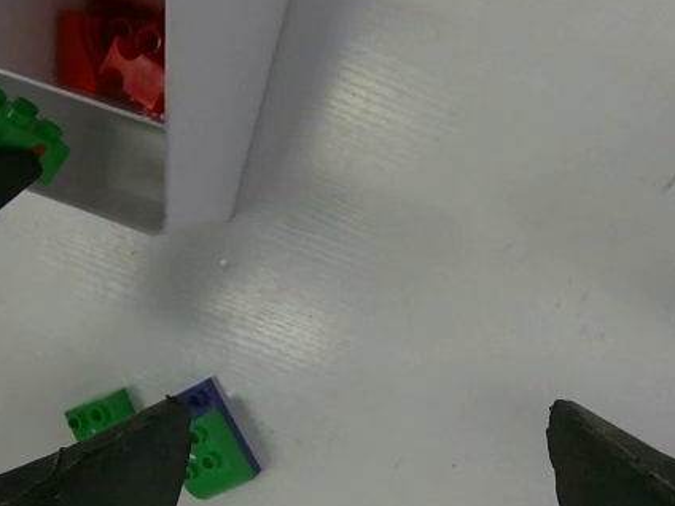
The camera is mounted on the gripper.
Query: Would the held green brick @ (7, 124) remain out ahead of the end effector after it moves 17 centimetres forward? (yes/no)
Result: no
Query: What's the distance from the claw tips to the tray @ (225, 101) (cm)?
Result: ~19.2 centimetres
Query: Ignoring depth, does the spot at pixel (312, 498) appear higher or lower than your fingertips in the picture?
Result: lower
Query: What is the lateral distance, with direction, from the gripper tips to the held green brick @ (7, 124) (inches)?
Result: 5.6 inches left
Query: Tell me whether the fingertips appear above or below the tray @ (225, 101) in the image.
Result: below
